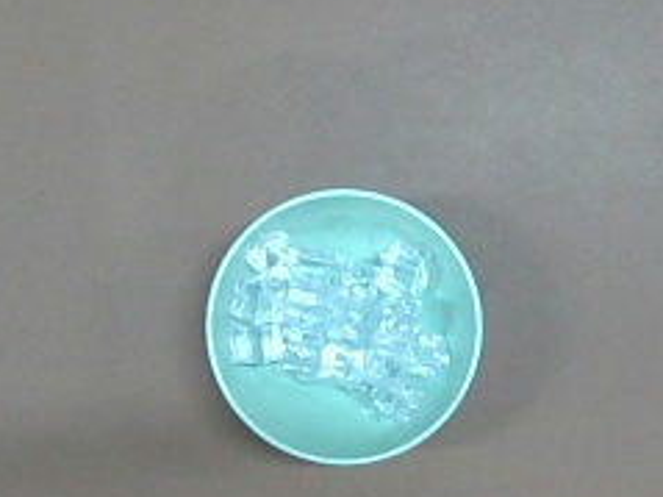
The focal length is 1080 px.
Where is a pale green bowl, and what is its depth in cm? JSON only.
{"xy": [312, 423], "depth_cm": 55.1}
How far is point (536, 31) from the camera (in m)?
0.559
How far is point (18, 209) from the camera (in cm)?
56.7
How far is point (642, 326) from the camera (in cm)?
57.7
